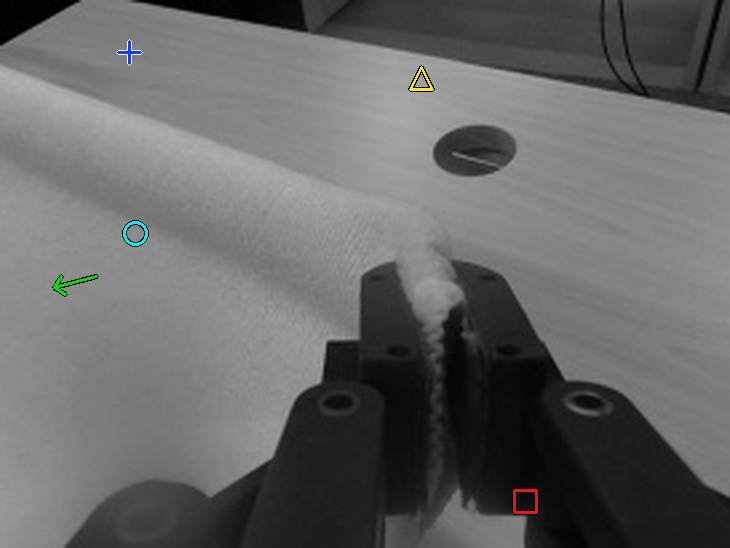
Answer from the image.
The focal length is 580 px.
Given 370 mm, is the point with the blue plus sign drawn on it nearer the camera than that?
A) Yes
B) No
B)
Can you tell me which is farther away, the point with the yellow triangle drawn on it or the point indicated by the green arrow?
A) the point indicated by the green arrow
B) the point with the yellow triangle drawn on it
B)
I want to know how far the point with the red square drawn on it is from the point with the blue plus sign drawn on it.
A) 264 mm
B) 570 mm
B)
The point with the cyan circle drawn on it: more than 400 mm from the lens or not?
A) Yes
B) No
B)
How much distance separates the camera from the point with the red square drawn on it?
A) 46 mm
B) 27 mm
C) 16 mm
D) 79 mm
D)
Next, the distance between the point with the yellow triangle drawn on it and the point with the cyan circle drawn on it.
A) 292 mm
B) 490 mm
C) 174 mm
A)
